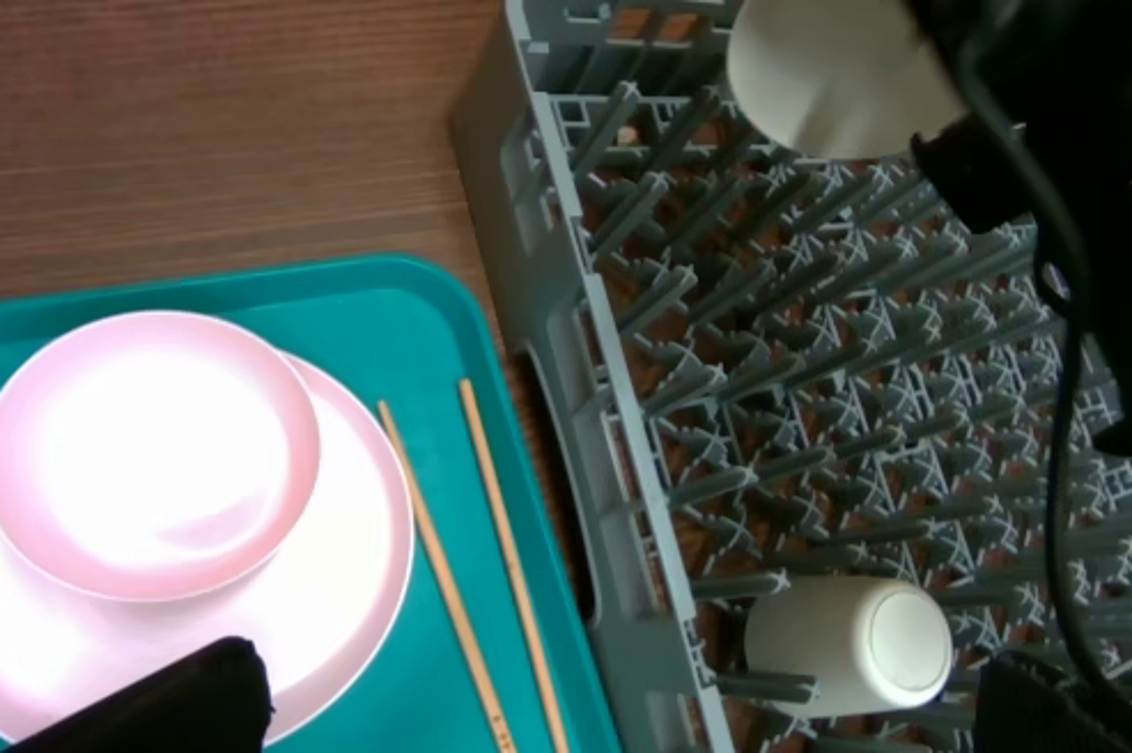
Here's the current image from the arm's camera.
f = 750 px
**Would you need to subtract from the pale pink plate at (37,646)'s x-coordinate to reach the centre's x?
A: yes
B: no**
B

**Which thirds line would the grey dish rack at (756,274) have to cross the centre of the frame to reach: left or right?
A: left
B: right**
A

